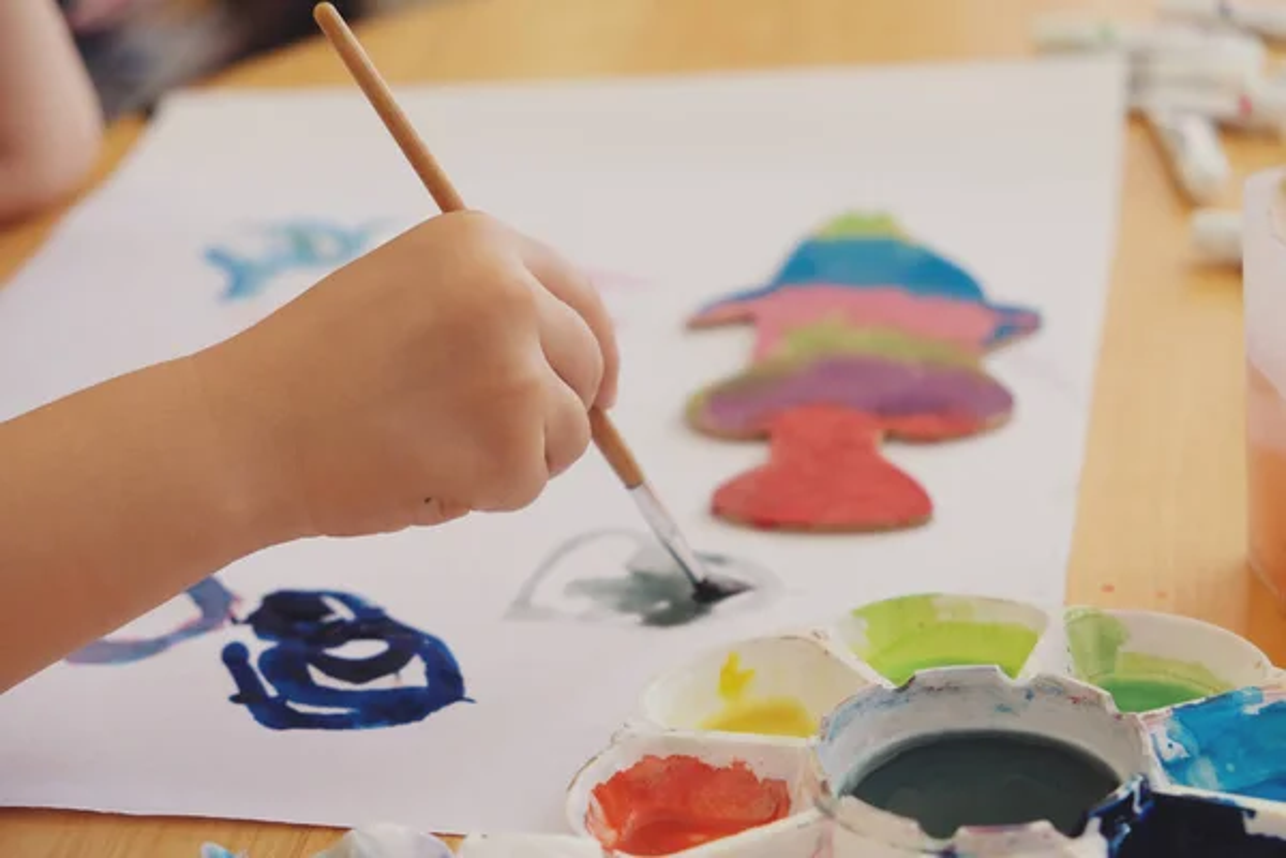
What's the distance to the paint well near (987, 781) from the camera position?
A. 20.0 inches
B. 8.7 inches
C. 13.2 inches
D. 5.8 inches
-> A
